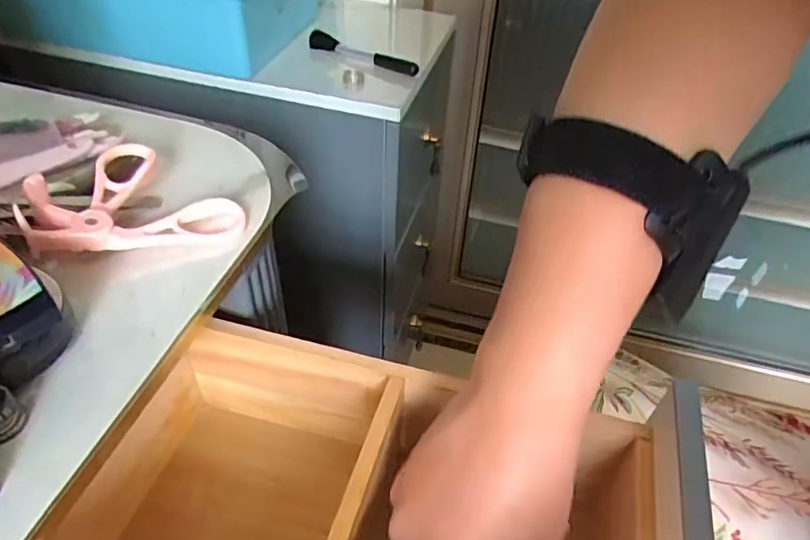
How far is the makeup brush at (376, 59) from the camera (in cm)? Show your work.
Opposite edges: (308, 37), (418, 68)
Actual span parallel to the image plane ≈ 11.5 cm
Apparent span = √((418 − 308)² + (68 − 37)²) = 114 px
Focal length ≈ 560 px
Depth = focal length × actual span ÷ apparent span = 560 × 11.5 ÷ 114 = 56.5 cm
